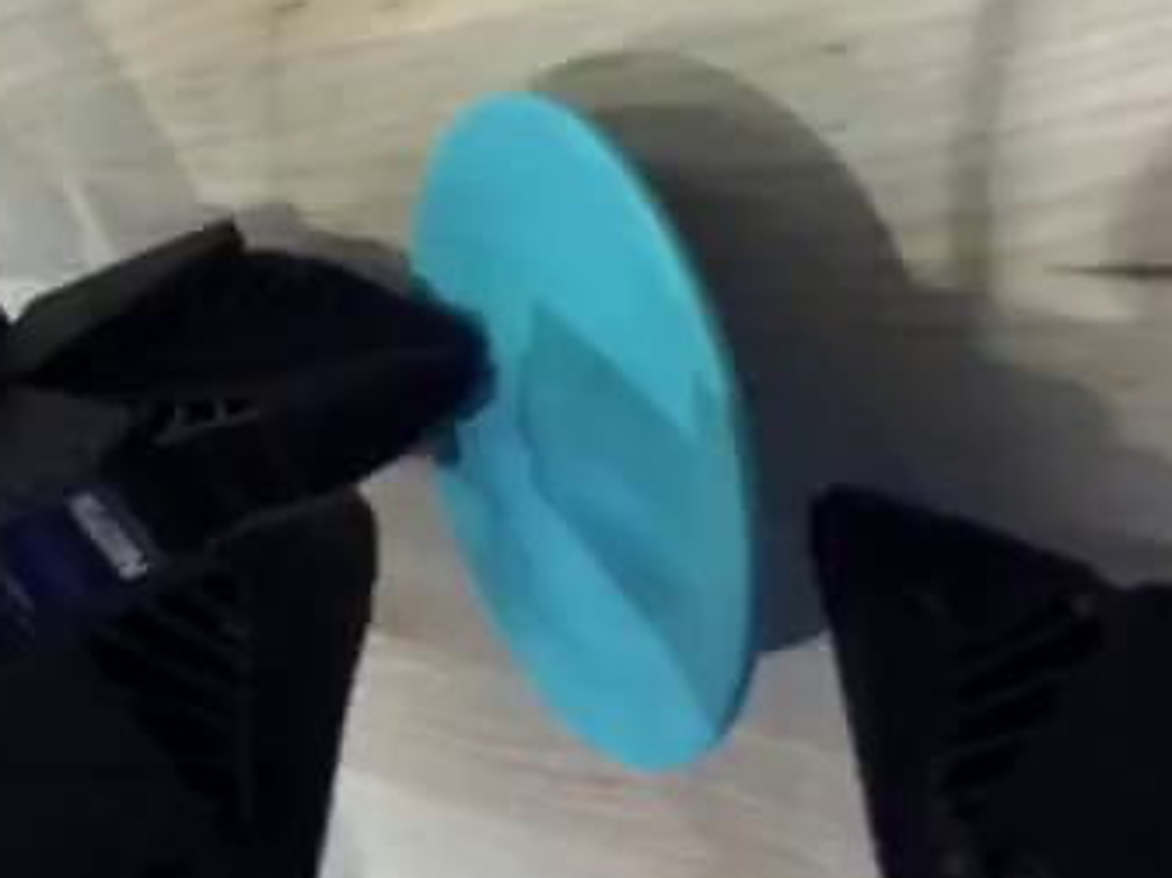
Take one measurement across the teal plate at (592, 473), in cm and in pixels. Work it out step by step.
Physical span ~ 10.9 cm
Edges: (549, 103), (631, 763)
Span in pixels = sqrt((631 - 549)**2 + (763 - 103)**2) = 665 px
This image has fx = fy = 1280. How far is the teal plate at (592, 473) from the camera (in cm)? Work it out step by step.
Depth = focal length * physical span / span in pixels = 1280 * 10.9 / 665 = 21.0 cm
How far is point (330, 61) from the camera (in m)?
0.255
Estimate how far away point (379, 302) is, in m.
0.242
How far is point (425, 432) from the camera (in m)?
0.232
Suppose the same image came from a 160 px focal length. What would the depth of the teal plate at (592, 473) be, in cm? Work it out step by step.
Depth = focal length * physical span / span in pixels = 160 * 10.9 / 665 = 2.6 cm
